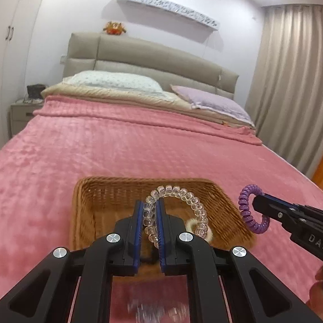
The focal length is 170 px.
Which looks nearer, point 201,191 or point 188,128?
point 201,191

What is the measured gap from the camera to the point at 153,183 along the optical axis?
0.326m

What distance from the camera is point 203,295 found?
0.149 ft

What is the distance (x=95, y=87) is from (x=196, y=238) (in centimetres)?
110.2

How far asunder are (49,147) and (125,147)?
0.848 ft

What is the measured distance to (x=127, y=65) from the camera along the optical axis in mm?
1400

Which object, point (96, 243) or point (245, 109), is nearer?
point (96, 243)

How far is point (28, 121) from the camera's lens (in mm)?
1191

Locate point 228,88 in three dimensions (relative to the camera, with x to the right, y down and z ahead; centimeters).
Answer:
(80.2, -86.9, 181.4)

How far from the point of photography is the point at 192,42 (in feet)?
5.283

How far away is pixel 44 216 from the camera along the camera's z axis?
24.1 centimetres

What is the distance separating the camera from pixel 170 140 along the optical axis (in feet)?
2.437

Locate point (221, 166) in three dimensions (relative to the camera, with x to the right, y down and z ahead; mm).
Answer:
(230, 20, 636)

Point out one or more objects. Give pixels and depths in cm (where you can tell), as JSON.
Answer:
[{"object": "wicker basket", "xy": [83, 200], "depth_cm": 24.8}, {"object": "clear beaded bracelet", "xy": [189, 197]}, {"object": "cream hair tie", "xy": [206, 228]}, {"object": "pink blanket", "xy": [94, 150], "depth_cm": 50.2}]

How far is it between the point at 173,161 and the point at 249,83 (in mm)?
2257

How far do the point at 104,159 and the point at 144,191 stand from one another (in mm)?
209

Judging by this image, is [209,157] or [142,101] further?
[142,101]

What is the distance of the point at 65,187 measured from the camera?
323 millimetres
